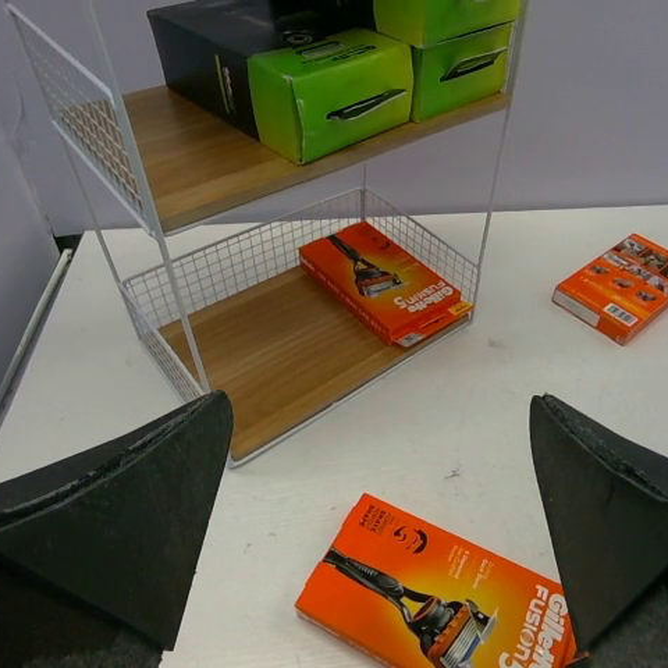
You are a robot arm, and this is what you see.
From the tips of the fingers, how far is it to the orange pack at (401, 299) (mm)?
430 mm
